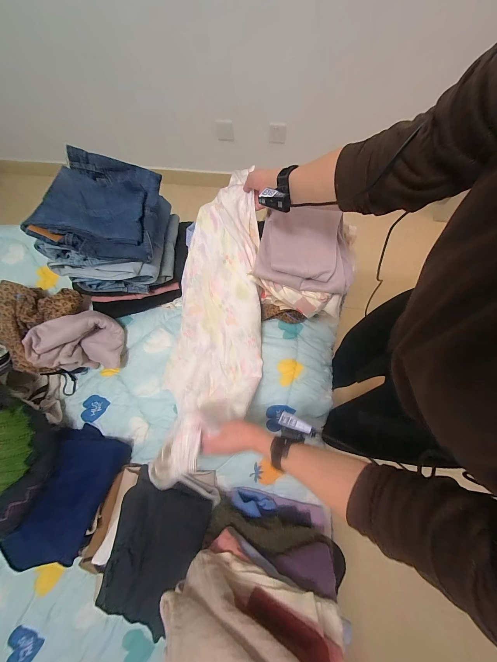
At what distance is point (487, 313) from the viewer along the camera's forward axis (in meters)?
0.183

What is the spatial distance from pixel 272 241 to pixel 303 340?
12.86 inches

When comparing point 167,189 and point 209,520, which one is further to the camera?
point 167,189

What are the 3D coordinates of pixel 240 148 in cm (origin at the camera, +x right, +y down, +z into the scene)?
(-4.4, -101.0, 128.9)

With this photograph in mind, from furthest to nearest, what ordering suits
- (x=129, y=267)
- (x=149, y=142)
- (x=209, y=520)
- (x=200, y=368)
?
(x=149, y=142) → (x=200, y=368) → (x=129, y=267) → (x=209, y=520)

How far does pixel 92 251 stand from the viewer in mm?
575

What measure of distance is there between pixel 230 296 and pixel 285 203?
30.9 centimetres

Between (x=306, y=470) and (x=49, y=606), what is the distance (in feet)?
2.545

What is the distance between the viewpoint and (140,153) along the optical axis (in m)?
1.297

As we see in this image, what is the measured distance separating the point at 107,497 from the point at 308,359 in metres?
0.660

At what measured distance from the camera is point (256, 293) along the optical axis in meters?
0.678

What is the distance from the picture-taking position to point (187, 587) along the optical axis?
1.318ft

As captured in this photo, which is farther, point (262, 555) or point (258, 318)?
point (258, 318)

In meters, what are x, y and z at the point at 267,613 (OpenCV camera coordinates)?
(0.031, 0.454, 0.376)

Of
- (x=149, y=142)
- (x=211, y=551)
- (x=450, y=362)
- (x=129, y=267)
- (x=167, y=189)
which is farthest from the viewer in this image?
(x=167, y=189)

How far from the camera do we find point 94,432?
685mm

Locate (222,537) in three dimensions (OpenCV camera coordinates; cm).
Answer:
(-5.6, 44.2, 50.0)

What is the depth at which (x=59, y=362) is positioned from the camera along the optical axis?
65.5 centimetres

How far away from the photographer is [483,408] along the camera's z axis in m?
0.177

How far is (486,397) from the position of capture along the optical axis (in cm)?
17.7

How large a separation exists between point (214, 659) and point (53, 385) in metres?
0.747

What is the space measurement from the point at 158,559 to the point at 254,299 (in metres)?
0.647

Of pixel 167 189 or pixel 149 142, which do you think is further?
pixel 167 189
